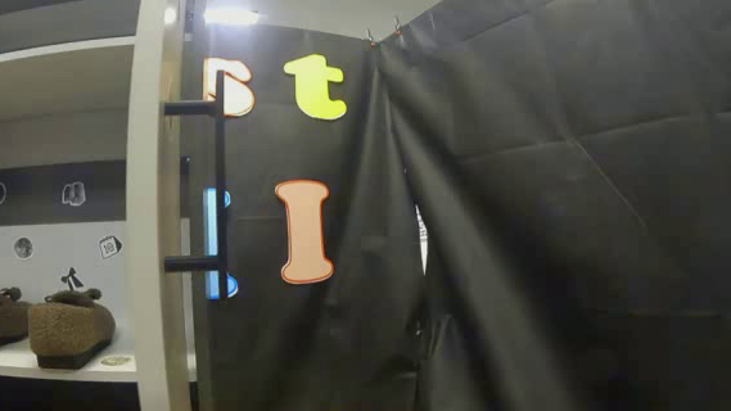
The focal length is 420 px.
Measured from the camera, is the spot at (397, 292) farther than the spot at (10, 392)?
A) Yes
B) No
A
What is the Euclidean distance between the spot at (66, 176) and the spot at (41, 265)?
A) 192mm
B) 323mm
A
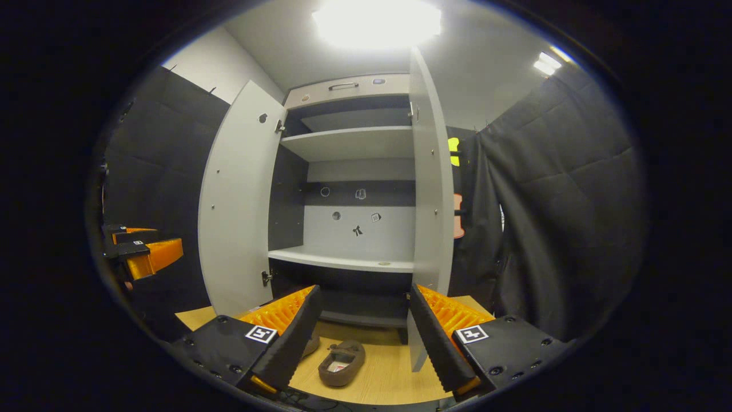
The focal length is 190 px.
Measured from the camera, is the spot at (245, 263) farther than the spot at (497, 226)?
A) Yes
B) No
B
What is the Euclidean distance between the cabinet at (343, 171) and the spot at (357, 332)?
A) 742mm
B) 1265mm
A
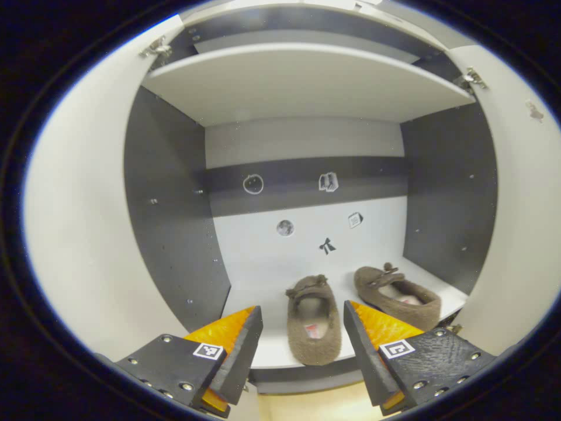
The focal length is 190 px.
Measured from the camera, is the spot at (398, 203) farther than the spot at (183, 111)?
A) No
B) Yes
B
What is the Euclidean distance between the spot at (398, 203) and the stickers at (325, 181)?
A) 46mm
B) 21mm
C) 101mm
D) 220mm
D
